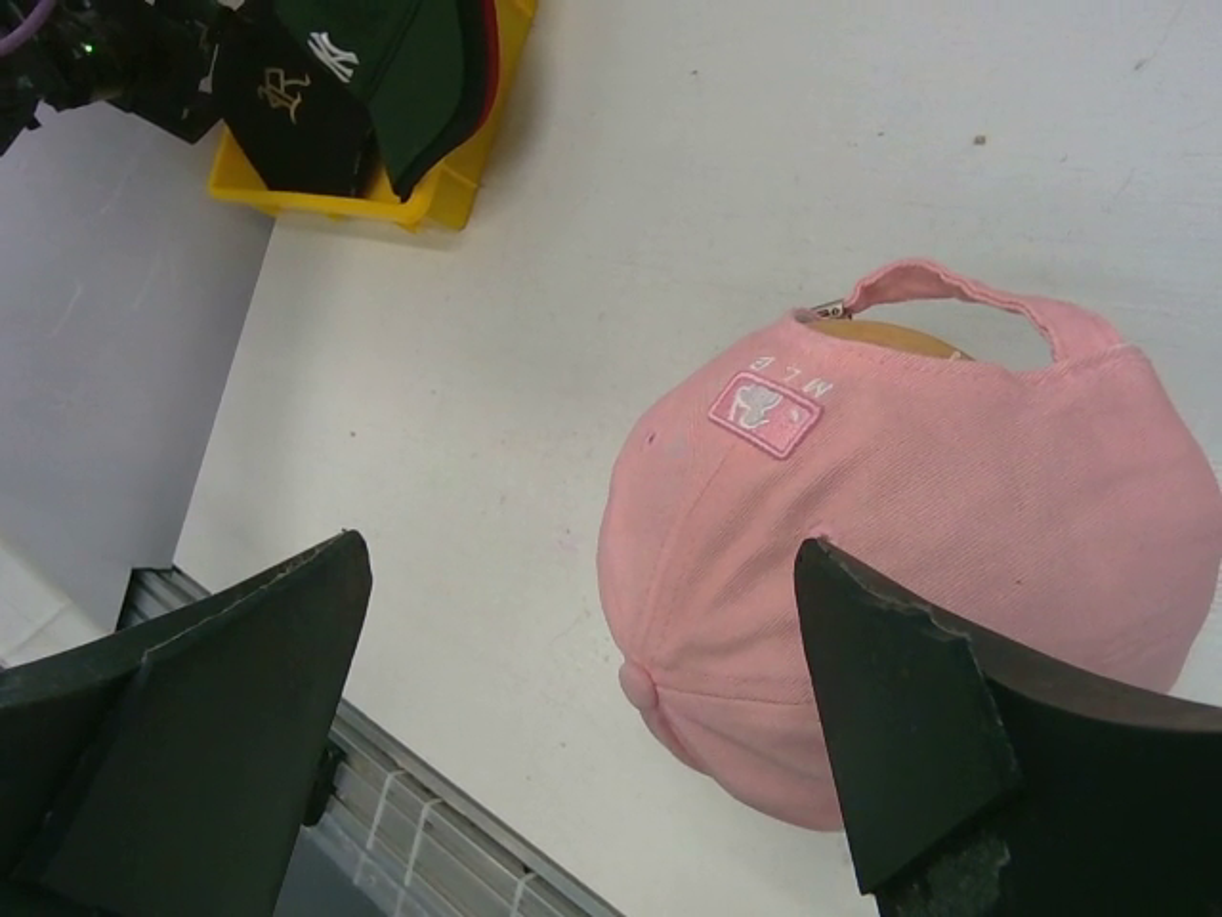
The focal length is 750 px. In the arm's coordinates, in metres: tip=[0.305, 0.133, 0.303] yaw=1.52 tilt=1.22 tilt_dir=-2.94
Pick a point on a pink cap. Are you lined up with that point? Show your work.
Pink cap: pixel (1045, 501)
Where the gripper would land, going straight down: (704, 578)
Error right in the picture ≈ 0.077 m
Error up in the picture ≈ 0.015 m
Picture right, in the arm's axes = (cos(yaw), sin(yaw)) = (cos(1.52), sin(1.52)) = (0.051, 0.999)
Picture up, in the arm's axes = (-sin(yaw), cos(yaw)) = (-0.999, 0.051)
Move = error right × picture right + error up × picture up = 0.077 × (0.051, 0.999) + 0.015 × (-0.999, 0.051) = (-0.011, 0.078) m
New position = tip + move = (0.305, 0.133) + (-0.011, 0.078) = (0.294, 0.211) m
Distance to move = √((-0.011)² + 0.078²) = 0.079 m
Lined up (within 0.02 m)? 0.079 ≥ 0.02, so no
